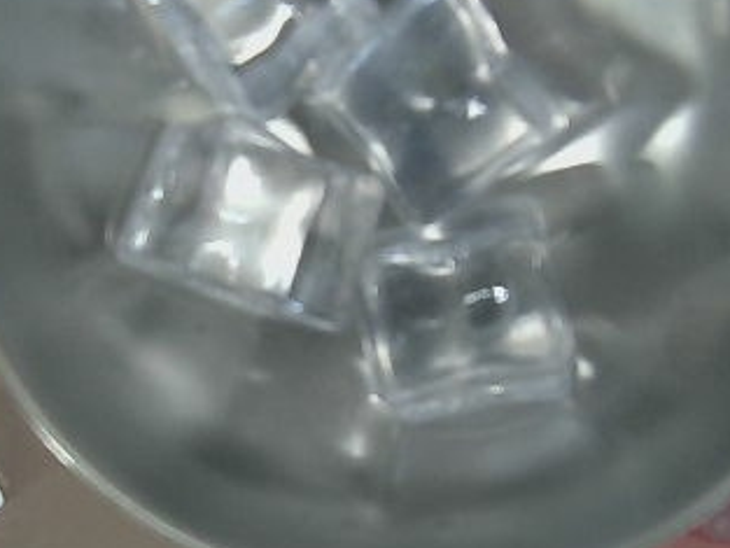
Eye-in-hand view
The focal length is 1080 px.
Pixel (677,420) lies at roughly eleven centimetres from the camera.
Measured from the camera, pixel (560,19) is twelve centimetres away.
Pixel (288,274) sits twelve centimetres from the camera.
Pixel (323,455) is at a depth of twelve centimetres.
